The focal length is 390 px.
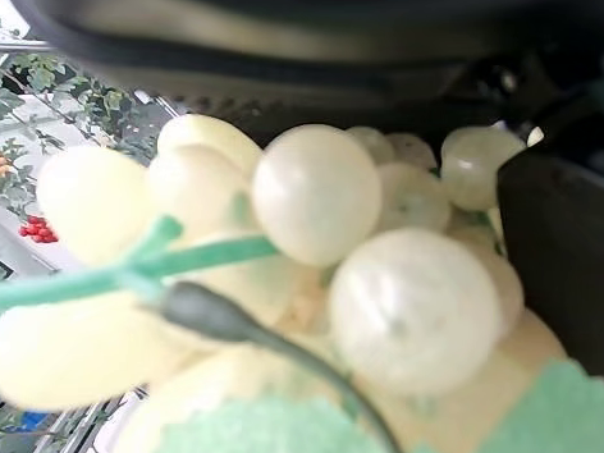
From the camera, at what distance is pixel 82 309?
5.9 cm

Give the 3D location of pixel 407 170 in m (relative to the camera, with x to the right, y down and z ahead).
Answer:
(0.022, -0.011, 0.079)

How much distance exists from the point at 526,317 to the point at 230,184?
0.058 meters

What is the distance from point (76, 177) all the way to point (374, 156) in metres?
0.056

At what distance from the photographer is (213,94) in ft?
0.212

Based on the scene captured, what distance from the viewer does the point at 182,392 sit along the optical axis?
56mm

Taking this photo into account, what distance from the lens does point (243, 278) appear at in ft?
0.199

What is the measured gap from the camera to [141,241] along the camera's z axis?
6.5 centimetres

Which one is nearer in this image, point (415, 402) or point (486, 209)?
point (415, 402)

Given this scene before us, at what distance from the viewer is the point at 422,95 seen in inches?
2.50

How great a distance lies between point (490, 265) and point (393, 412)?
3.6cm

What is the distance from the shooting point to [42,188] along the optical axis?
2.93 inches

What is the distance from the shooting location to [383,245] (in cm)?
5.5

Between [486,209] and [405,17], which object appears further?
[486,209]

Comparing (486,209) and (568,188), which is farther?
(486,209)

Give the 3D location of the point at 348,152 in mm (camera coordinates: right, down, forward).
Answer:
(7, -11, 60)

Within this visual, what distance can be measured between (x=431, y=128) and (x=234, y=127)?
0.041 m

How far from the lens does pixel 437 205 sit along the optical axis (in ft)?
0.256

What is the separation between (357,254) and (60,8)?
0.048 meters

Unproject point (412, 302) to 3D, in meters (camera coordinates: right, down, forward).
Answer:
(0.015, 0.010, 0.049)
